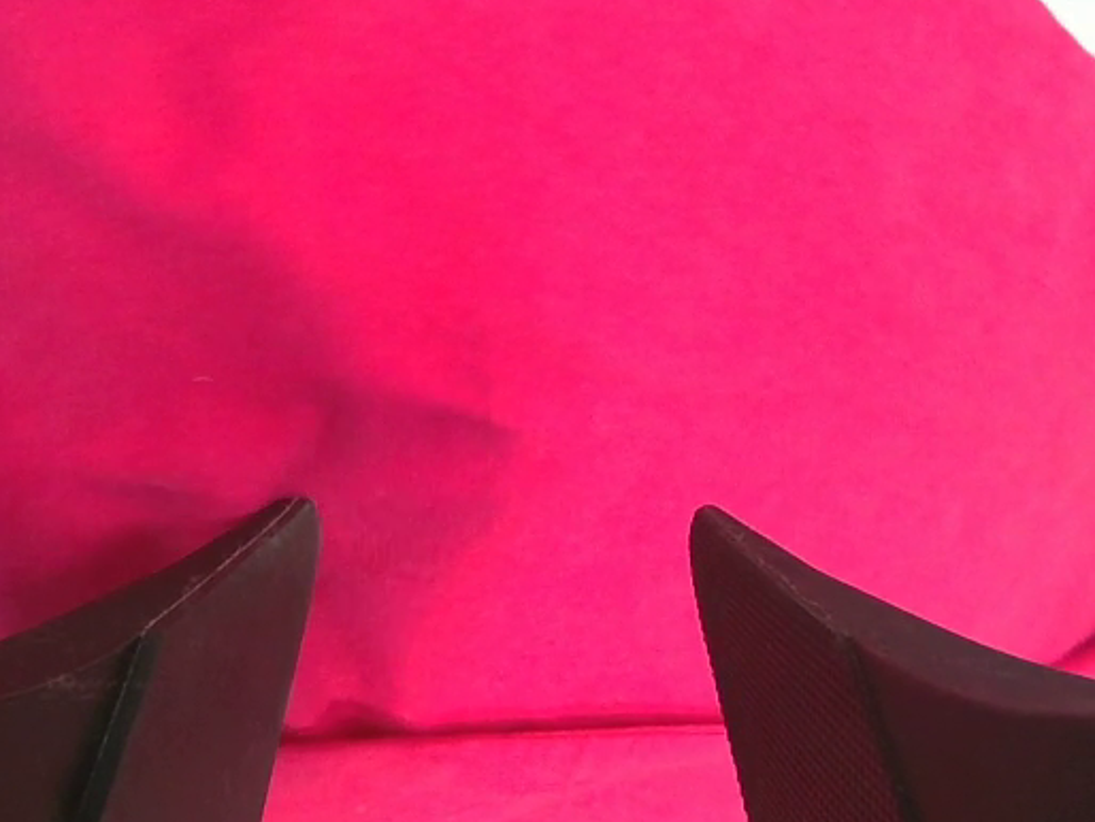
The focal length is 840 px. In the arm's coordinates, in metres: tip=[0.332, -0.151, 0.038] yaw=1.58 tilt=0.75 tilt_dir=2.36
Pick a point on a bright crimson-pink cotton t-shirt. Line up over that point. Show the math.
Bright crimson-pink cotton t-shirt: at (523, 235)
Where the gripper would land: (437, 480)
Error right in the image ≈ 0.018 m
Error up in the image ≈ 0.047 m
Image right, in the arm's axes = (cos(yaw), sin(yaw)) = (cos(1.58), sin(1.58)) = (-0.009, 1.000)
Image up, in the arm's axes = (-sin(yaw), cos(yaw)) = (-1.000, -0.009)
Move = error right × image right + error up × image up = 0.018 × (-0.009, 1.000) + 0.047 × (-1.000, -0.009) = (-0.047, 0.018) m
New position = tip + move = (0.332, -0.151) + (-0.047, 0.018) = (0.285, -0.133) m
Length of the move = √((-0.047)² + 0.018²) = 0.050 m
Lined up already (within 0.02 m)? 0.050 ≥ 0.02, so no
